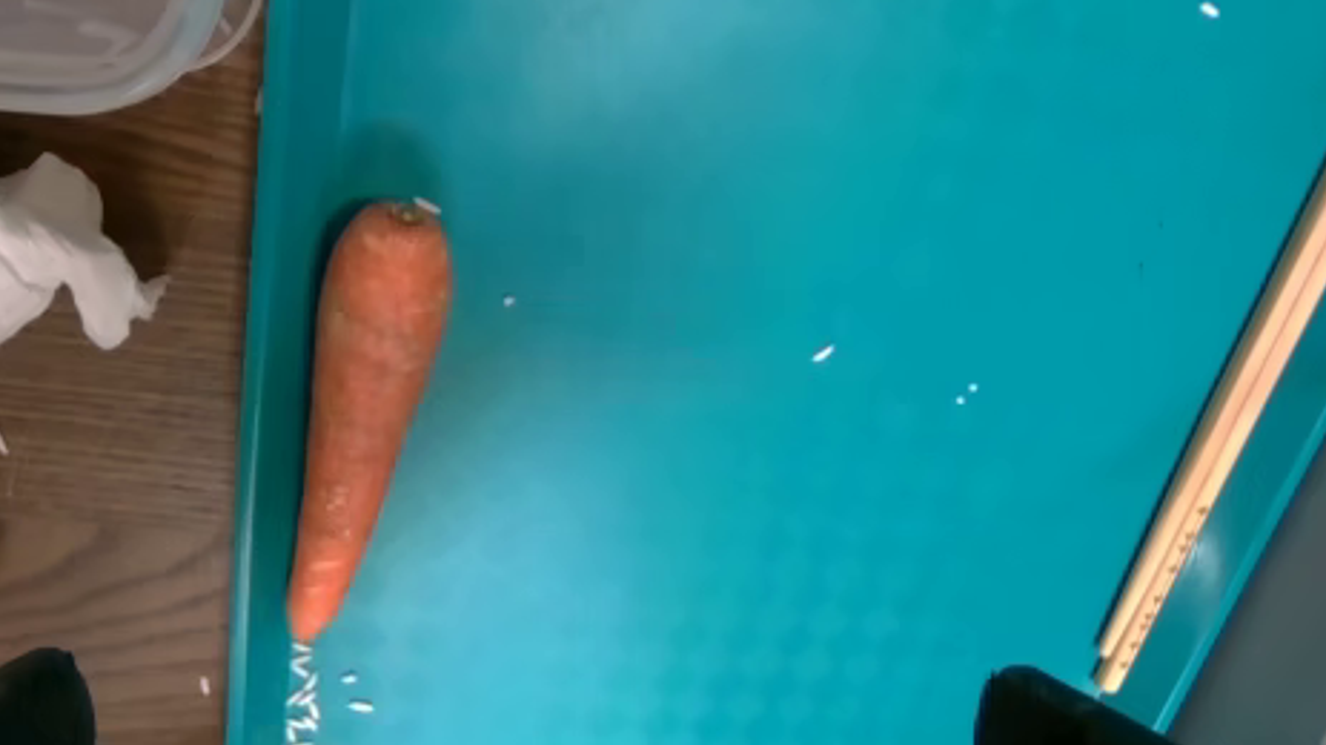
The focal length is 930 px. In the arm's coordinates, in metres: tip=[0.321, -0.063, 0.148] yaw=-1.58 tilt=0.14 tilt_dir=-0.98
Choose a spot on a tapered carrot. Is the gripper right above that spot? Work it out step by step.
Tapered carrot: at (382, 308)
Where the gripper would land: (461, 282)
Error right in the picture ≈ -0.019 m
Error up in the picture ≈ 0.003 m
Picture right, in the arm's axes = (cos(yaw), sin(yaw)) = (cos(-1.58), sin(-1.58)) = (-0.009, -1.000)
Picture up, in the arm's axes = (-sin(yaw), cos(yaw)) = (1.000, -0.009)
Move = error right · picture right + error up · picture up = -0.019 · (-0.009, -1.000) + 0.003 · (1.000, -0.009) = (0.003, 0.019) m
Target = tip + move = (0.321, -0.063) + (0.003, 0.019) = (0.324, -0.044) m
Distance to move = √(0.003² + 0.019²) = 0.019 m
Lined up (within 0.02 m)? 0.019 < 0.02, so yes
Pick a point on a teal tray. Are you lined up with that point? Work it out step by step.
Teal tray: at (860, 124)
Where the gripper would land: (461, 282)
Error right in the picture ≈ 0.099 m
Error up in the picture ≈ 0.040 m
Picture right, in the arm's axes = (cos(yaw), sin(yaw)) = (cos(-1.58), sin(-1.58)) = (-0.009, -1.000)
Picture up, in the arm's axes = (-sin(yaw), cos(yaw)) = (1.000, -0.009)
Move = error right · picture right + error up · picture up = 0.099 · (-0.009, -1.000) + 0.040 · (1.000, -0.009) = (0.039, -0.099) m
Target = tip + move = (0.321, -0.063) + (0.039, -0.099) = (0.360, -0.162) m
Distance to move = √(0.039² + (-0.099)²) = 0.106 m
Lined up (within 0.02 m)? 0.106 ≥ 0.02, so no
